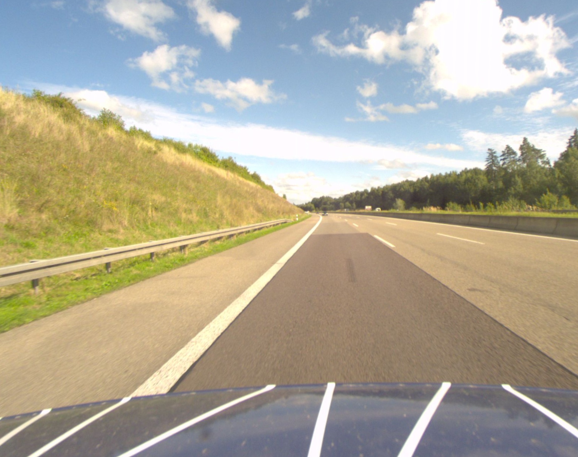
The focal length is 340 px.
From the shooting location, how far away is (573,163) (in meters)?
67.8

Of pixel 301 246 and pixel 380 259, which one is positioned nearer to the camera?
pixel 380 259

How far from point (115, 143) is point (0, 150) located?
1310 cm

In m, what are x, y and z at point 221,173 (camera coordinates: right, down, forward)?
(-10.94, -9.41, 59.32)

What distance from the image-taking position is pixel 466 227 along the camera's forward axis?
23.2 metres

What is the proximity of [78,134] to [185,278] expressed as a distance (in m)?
18.3

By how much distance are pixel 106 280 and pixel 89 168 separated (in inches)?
502

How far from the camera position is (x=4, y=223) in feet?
34.7

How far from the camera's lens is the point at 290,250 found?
14.2m

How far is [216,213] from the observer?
27947 millimetres

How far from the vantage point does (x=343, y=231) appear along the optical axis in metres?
24.0

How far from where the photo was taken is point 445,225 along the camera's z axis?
86.5 ft

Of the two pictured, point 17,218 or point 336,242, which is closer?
point 17,218

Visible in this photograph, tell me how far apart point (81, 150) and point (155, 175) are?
6.49 meters

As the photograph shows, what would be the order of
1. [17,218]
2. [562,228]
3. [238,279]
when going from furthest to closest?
[562,228] → [17,218] → [238,279]

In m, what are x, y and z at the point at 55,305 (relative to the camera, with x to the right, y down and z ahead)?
(-4.33, 1.43, 7.17)

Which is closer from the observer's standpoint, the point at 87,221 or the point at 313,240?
the point at 87,221

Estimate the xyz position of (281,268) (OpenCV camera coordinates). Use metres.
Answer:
(-0.13, 1.15, 10.11)

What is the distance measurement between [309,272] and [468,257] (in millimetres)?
5226

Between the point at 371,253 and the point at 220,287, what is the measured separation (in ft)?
19.7

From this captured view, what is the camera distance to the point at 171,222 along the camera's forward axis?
1889cm

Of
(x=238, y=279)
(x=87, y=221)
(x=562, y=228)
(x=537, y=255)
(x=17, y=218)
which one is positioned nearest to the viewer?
(x=238, y=279)

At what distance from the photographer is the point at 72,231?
40.3 feet
